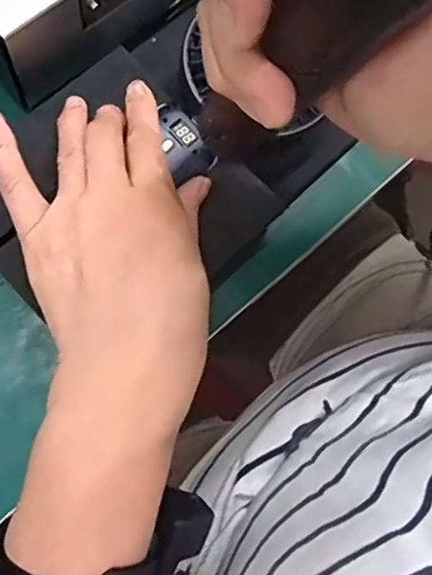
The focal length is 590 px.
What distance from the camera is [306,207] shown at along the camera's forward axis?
40.1 centimetres

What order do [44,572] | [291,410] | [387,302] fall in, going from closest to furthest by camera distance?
[44,572] → [291,410] → [387,302]

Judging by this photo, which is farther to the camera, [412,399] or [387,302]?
[387,302]

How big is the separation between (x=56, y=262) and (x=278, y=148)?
0.143 meters

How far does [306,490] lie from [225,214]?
0.148 m

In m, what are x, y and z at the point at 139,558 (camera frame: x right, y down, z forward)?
(-0.031, 0.105, 0.238)

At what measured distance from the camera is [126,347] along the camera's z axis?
24.0 centimetres

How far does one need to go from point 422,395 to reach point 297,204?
5.79 inches

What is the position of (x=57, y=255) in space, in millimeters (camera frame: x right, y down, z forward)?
(-68, -14, 250)

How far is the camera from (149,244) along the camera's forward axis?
247 millimetres

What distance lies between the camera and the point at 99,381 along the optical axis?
24.0 centimetres

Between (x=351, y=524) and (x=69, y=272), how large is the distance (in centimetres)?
16.2

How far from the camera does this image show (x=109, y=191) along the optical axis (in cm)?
25.9

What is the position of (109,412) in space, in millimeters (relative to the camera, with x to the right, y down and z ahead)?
(-43, 50, 239)

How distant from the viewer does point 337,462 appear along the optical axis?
317 mm

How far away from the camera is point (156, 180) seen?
26.0cm

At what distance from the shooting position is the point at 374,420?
324 millimetres

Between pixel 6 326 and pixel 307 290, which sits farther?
pixel 307 290

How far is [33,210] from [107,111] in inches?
3.22

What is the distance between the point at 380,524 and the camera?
0.846 ft

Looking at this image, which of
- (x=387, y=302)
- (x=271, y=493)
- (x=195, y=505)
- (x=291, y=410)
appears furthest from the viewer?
(x=387, y=302)

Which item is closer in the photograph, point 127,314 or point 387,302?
point 127,314

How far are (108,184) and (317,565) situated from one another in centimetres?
18.2
